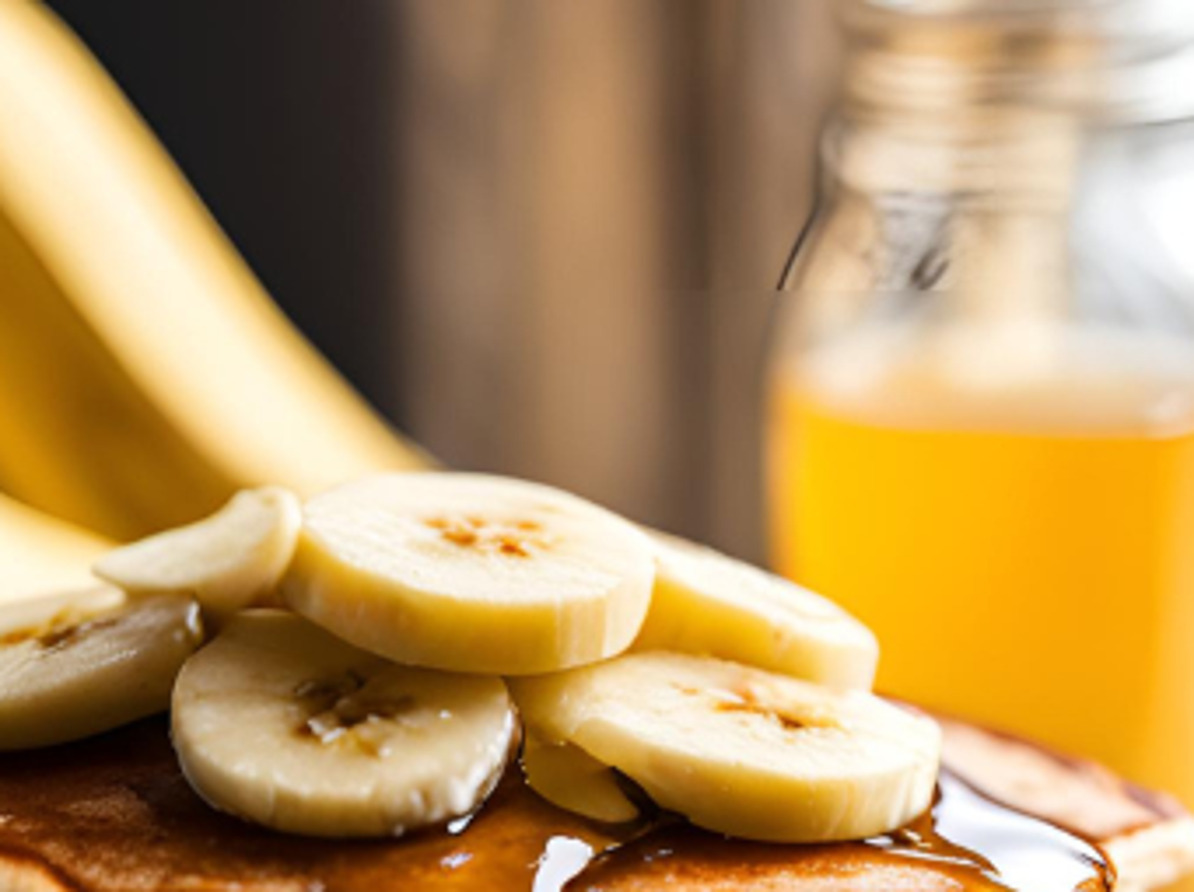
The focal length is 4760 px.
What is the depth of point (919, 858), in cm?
39.0
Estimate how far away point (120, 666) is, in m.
0.40
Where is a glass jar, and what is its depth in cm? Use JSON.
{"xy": [1062, 376], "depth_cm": 62.5}
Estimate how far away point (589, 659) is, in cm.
39.0
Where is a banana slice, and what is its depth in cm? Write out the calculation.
Pixel: (744, 743)
Endpoints: (512, 690), (933, 785)
Size in the image = √((933 − 512)² + (785 − 690)²) = 432 px
Physical size ≈ 3.5 cm
Depth = focal length × physical size / size in the image = 4760 × 3.5 / 432 = 38.6 cm
